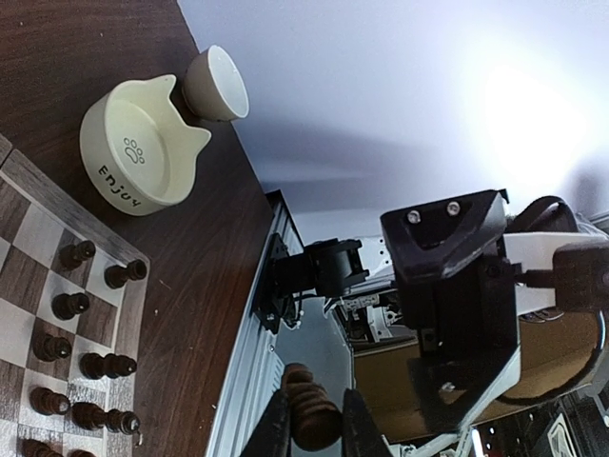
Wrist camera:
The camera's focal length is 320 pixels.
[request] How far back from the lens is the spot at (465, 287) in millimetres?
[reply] 167
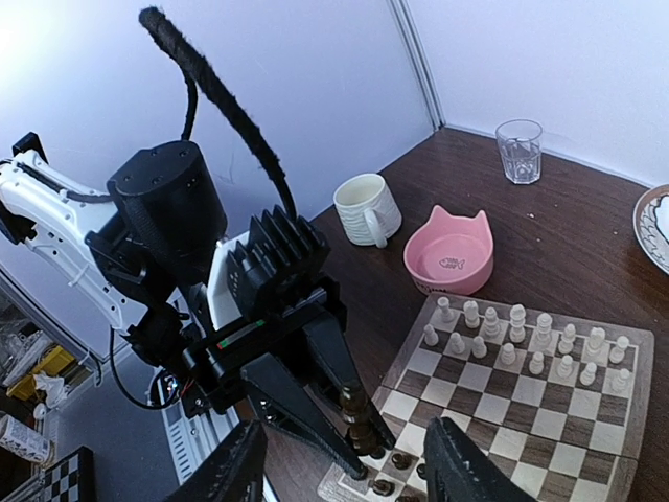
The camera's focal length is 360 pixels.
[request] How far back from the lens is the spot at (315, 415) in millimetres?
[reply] 159
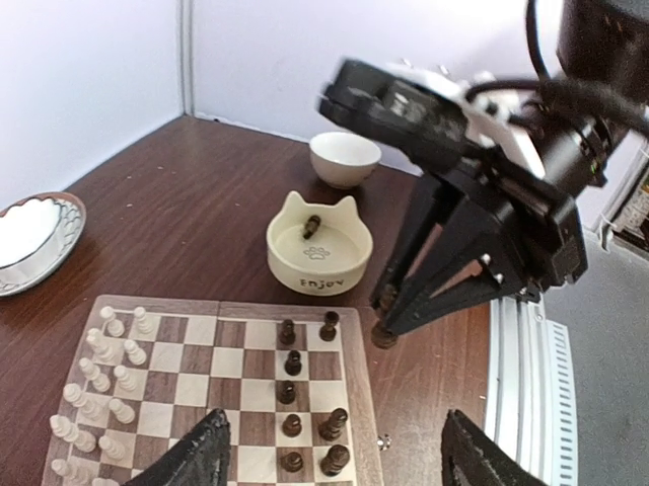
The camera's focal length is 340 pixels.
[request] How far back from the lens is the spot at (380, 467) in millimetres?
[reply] 238
